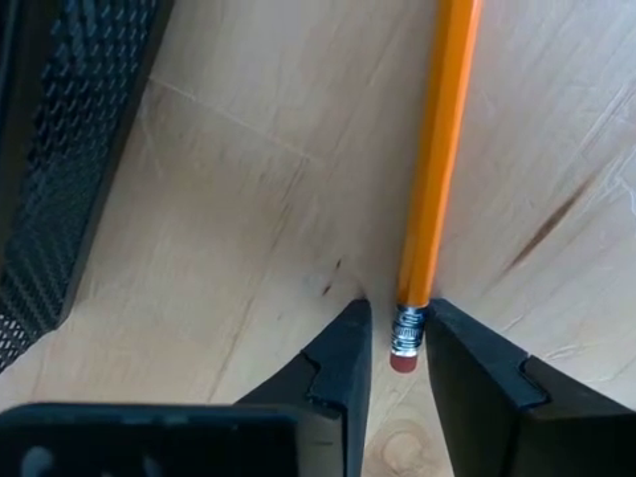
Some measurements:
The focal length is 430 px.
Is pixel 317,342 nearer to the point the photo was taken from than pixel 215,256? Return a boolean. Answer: True
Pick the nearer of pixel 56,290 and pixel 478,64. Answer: In this photo, of pixel 56,290 and pixel 478,64, the one closer to the camera is pixel 478,64.
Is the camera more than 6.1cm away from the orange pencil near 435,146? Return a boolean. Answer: True
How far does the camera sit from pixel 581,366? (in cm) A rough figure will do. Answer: From the lens, pixel 581,366 is about 10cm away.
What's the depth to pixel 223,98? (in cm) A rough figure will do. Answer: From the lens, pixel 223,98 is about 9cm away.
